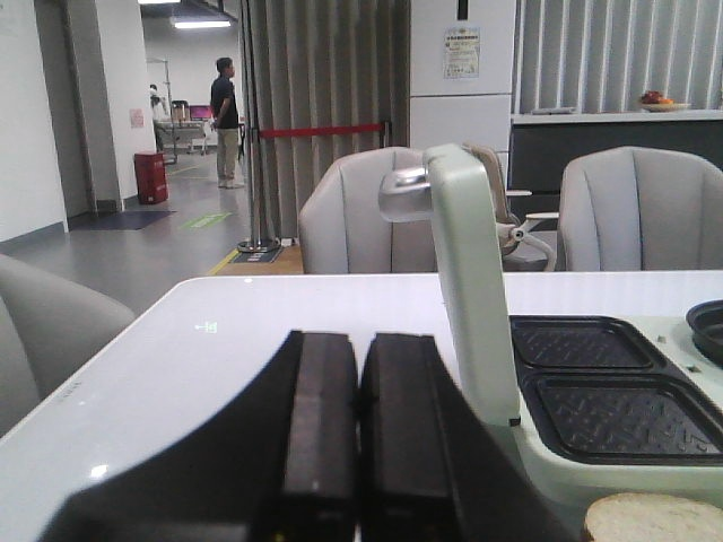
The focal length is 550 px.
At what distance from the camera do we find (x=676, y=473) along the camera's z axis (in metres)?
0.346

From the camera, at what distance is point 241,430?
8.1 cm

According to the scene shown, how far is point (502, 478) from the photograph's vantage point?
0.245ft

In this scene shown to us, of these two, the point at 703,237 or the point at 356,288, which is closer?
the point at 356,288

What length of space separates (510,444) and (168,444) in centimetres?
29.0

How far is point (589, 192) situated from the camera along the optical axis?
1339mm

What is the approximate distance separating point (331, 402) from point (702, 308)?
571 mm

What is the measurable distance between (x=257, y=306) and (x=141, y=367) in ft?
0.710

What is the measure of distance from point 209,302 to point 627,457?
2.102 feet

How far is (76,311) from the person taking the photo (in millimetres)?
740

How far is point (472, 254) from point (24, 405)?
621mm

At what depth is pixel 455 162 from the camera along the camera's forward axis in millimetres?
357

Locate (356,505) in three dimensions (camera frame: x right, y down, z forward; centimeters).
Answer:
(-0.1, 3.4, 7.3)

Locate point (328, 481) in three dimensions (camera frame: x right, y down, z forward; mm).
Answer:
(-5, 32, 75)

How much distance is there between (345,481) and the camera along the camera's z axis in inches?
2.96

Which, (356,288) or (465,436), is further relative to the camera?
(356,288)

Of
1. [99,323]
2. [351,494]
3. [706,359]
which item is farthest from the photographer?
[99,323]

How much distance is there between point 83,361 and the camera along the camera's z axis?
733 millimetres

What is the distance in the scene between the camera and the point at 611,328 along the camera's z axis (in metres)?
0.567

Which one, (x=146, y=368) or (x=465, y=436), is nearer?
(x=465, y=436)

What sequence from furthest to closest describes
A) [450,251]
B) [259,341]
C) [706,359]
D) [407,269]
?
1. [407,269]
2. [259,341]
3. [706,359]
4. [450,251]

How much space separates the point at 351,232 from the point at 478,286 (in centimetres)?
117.5

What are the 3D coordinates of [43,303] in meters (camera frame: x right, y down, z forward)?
(-0.409, 0.074, 0.716)
